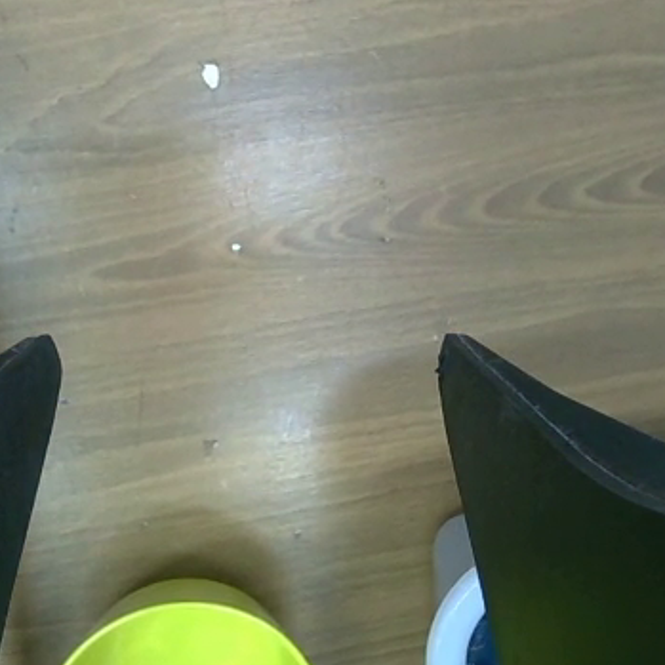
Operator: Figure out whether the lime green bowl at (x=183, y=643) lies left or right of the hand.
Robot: left
